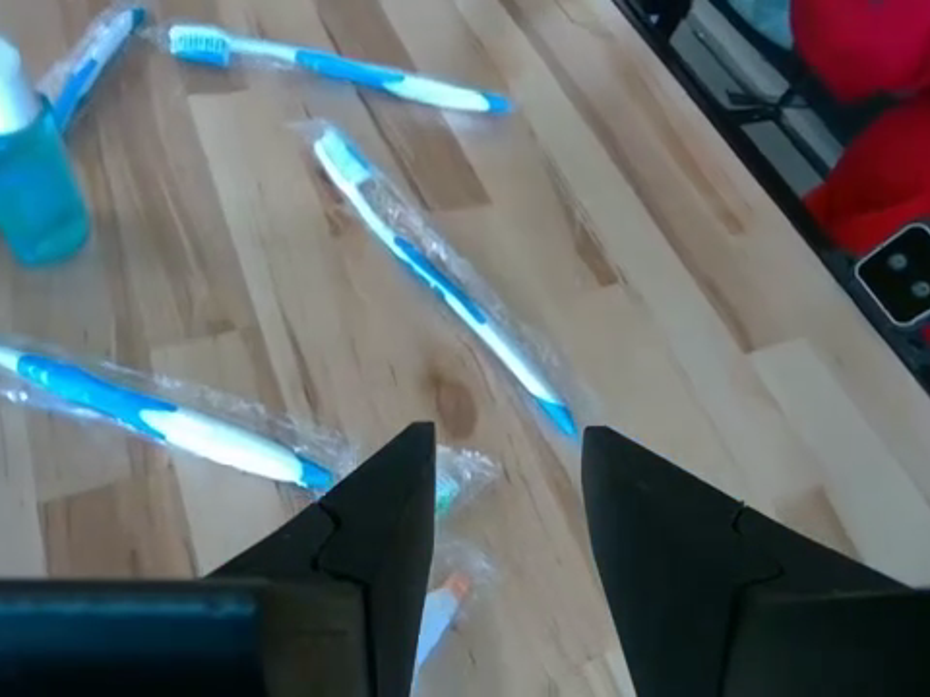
To grab the small blue bottle seen at column 8, row 138, should the operator jog the gripper to the right or left, as seen in the camera image?
(a) right
(b) left
b
If a hand at the photo's centre reaches for the small blue bottle seen at column 8, row 138, does it go left or right?
(a) right
(b) left
b
